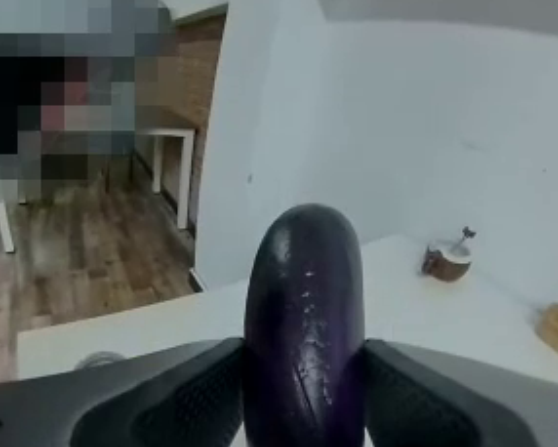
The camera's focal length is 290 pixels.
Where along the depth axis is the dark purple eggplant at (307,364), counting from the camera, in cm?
~9.6 cm.

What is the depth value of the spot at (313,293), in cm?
~10.5 cm.

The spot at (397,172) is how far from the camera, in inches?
~30.5 in.

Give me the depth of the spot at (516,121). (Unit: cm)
~50.2 cm.

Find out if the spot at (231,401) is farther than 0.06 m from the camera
Yes.

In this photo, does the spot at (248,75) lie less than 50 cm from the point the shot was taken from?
No.

